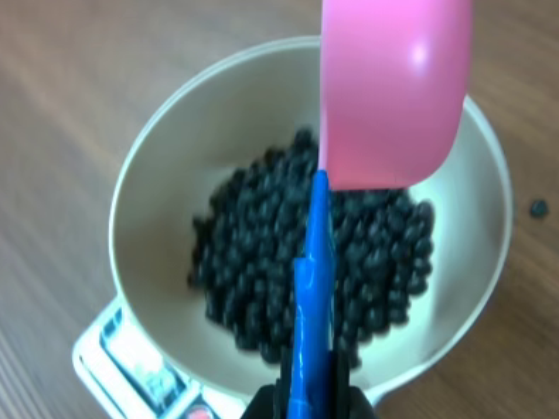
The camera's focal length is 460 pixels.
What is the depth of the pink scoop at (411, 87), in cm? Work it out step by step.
Real size ≈ 4.0 cm
Edge pixels: (321, 86), (465, 88)
Size in the image = √((465 − 321)² + (88 − 86)²) = 144 px
Distance from the camera = focal length × real size ÷ size in the image = 460 × 4.0 ÷ 144 = 12.8 cm
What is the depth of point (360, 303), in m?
0.225
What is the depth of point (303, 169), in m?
0.246
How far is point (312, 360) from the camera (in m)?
0.085
